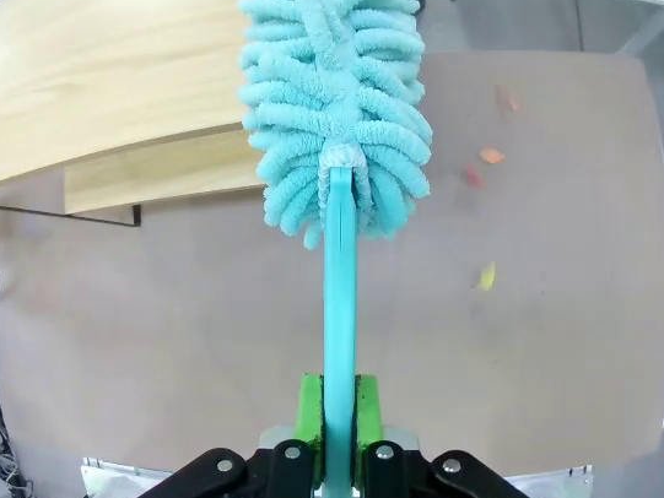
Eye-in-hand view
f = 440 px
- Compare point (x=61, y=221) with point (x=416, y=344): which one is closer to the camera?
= point (x=416, y=344)
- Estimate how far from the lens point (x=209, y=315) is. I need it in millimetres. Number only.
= 609
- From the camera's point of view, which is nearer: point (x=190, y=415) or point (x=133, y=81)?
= point (x=133, y=81)
